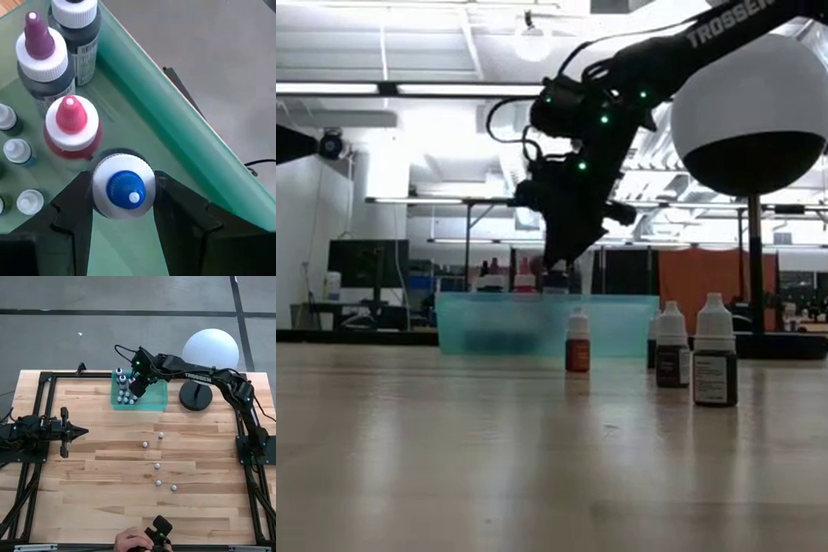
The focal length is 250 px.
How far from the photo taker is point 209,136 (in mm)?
185

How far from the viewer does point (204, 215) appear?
6.9 cm

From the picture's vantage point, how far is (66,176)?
21.2 cm

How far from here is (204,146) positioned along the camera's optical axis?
19.5 centimetres

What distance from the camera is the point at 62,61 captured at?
13.0cm

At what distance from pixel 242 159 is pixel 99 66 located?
998mm

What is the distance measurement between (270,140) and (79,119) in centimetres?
119.0

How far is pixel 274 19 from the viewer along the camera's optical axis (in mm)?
1295

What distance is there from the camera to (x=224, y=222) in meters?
0.066

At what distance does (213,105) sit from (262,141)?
253 mm

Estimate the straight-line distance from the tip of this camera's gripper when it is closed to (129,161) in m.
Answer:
0.014

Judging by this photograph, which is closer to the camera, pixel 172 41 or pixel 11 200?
pixel 11 200

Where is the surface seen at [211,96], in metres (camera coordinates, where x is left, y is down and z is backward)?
(-0.312, -0.182, -1.140)

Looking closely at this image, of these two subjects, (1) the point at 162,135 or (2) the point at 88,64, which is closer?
(2) the point at 88,64

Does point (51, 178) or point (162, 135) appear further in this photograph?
point (162, 135)

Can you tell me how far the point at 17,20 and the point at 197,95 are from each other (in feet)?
3.368

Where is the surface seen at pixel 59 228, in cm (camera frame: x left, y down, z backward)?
(1.9, 2.2, -5.7)

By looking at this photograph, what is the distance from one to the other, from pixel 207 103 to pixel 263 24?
0.513 m

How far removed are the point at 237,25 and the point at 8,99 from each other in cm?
128.3

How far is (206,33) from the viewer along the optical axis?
3.952 feet

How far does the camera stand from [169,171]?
23.2cm

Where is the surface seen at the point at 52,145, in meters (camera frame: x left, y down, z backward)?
(0.048, 0.004, -0.134)

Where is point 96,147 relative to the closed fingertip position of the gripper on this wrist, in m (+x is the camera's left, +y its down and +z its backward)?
(0.019, -0.014, -0.034)

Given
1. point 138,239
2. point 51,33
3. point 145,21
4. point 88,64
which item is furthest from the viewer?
point 145,21

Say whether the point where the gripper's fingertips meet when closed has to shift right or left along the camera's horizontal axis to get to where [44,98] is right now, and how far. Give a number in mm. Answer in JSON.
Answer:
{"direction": "left", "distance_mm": 54}

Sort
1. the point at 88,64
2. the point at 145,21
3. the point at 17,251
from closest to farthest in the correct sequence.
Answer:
the point at 17,251, the point at 88,64, the point at 145,21

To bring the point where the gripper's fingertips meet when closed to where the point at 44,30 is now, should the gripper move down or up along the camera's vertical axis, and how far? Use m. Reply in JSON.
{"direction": "up", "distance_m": 0.070}
